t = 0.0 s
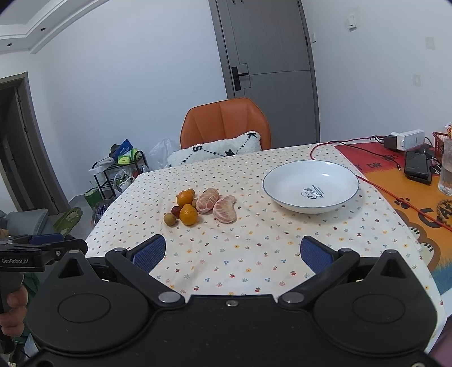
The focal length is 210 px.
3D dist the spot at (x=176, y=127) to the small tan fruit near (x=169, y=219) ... 1781 millimetres
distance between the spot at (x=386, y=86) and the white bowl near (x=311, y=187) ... 885 millimetres
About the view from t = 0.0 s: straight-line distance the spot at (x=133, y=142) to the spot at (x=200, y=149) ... 1440 millimetres
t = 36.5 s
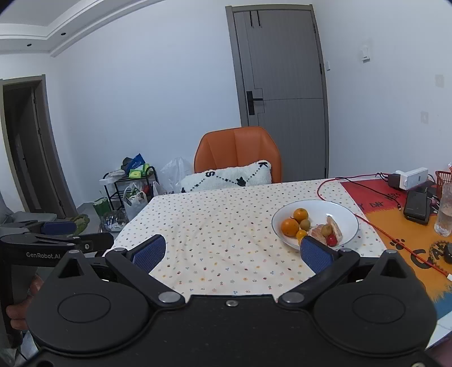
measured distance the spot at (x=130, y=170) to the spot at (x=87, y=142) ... 804 millimetres
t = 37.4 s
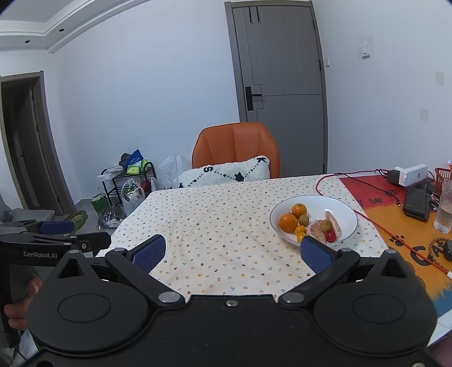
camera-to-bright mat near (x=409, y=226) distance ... 392 millimetres
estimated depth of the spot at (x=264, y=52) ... 1690 millimetres
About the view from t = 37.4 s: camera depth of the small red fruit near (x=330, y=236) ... 399 millimetres
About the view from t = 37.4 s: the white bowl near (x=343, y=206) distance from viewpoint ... 471 millimetres
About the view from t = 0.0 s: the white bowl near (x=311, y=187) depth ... 452 millimetres
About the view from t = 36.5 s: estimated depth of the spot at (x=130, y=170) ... 2086 millimetres
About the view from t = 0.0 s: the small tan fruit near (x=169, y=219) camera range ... 423 millimetres
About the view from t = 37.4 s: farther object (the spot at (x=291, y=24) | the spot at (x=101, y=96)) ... the spot at (x=101, y=96)
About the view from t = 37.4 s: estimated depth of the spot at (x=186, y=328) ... 44 millimetres
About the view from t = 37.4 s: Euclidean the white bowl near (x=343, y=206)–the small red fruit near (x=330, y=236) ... 114 millimetres
